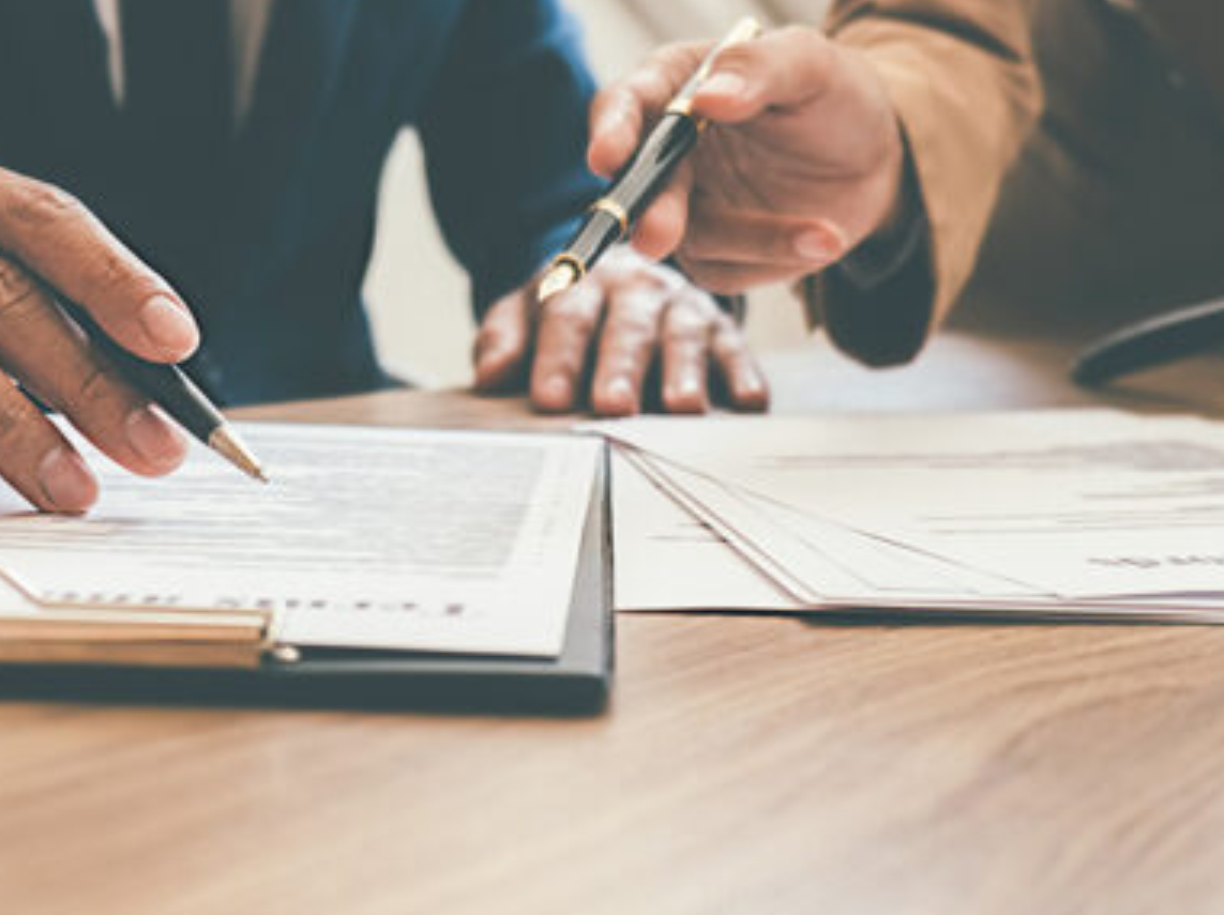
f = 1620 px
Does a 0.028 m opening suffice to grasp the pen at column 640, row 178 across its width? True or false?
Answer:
True.
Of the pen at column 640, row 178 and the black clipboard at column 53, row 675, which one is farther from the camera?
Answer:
It's the pen.
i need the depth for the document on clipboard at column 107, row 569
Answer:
About 0.324 m from the camera.
